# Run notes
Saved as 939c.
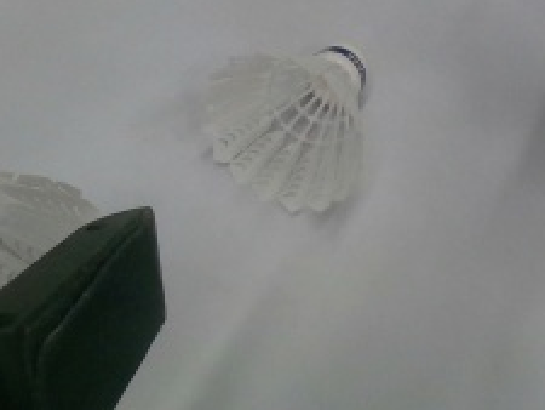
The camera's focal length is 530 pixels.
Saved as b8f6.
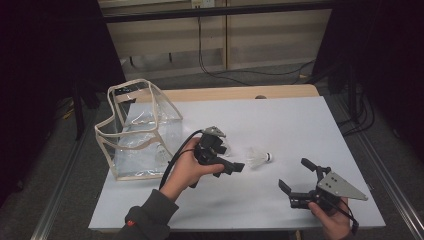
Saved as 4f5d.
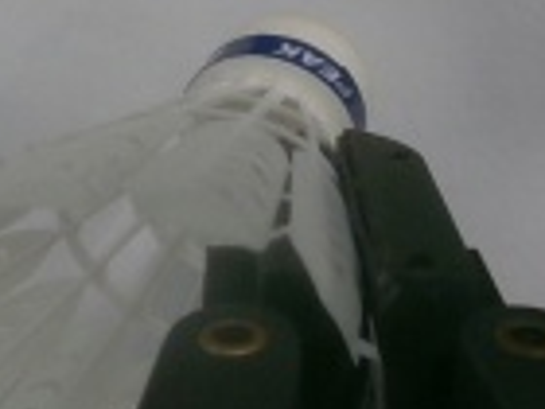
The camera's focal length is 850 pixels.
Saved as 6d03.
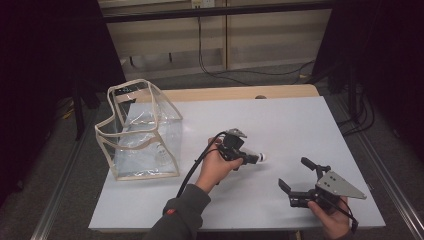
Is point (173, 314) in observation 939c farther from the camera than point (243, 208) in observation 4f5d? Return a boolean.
True

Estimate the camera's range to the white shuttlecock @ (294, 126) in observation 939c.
231mm

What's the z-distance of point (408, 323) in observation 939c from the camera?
198mm

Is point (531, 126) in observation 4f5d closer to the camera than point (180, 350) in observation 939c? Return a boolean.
False

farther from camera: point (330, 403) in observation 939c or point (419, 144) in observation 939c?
Point (419, 144) in observation 939c

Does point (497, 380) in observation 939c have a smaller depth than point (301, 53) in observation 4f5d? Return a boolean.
False

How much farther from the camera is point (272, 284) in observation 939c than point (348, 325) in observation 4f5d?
112mm

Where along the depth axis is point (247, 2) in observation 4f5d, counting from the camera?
190mm

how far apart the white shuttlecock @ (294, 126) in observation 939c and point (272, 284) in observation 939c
73mm

